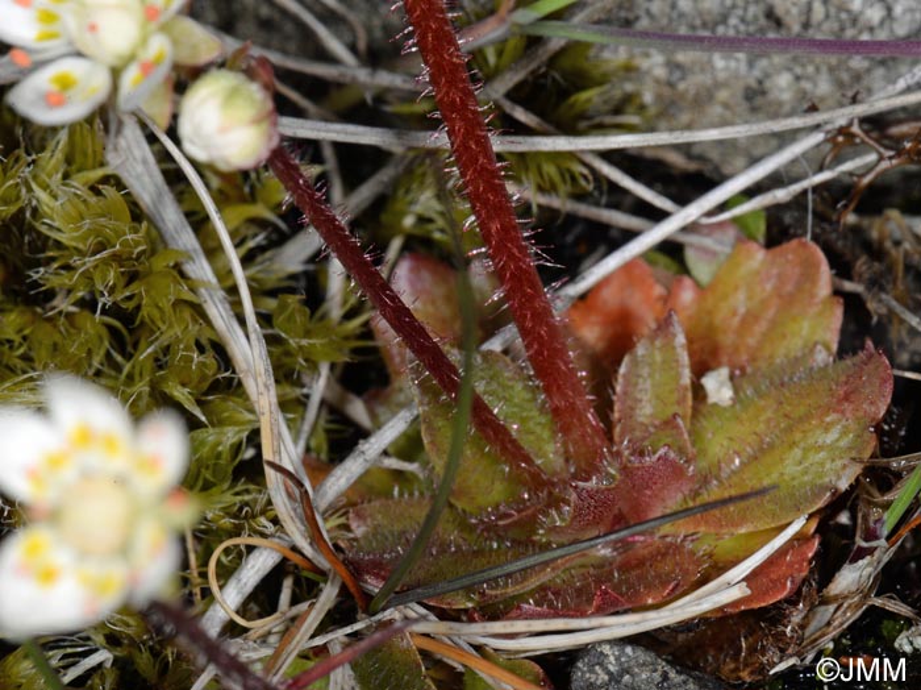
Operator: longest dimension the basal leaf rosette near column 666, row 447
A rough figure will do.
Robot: 30 mm
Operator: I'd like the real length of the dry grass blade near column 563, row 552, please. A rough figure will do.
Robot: 19 mm
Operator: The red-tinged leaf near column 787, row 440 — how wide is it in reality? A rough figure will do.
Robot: 8 mm
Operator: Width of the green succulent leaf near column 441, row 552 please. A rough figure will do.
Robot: 5 mm
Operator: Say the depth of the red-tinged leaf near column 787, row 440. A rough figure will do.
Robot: 85 mm
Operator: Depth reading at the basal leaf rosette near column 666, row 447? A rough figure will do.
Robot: 80 mm
